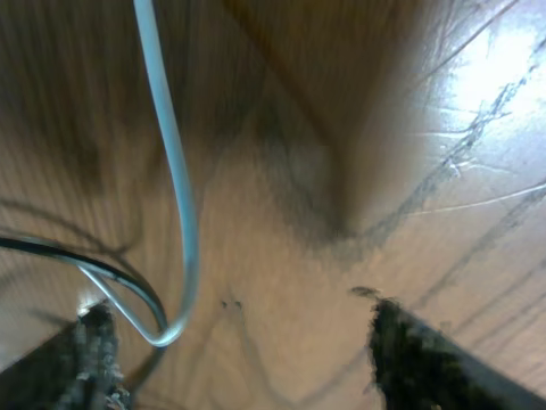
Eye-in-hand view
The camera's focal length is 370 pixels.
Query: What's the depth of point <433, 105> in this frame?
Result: I'd say 0.083 metres.
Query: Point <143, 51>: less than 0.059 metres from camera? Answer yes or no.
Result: no
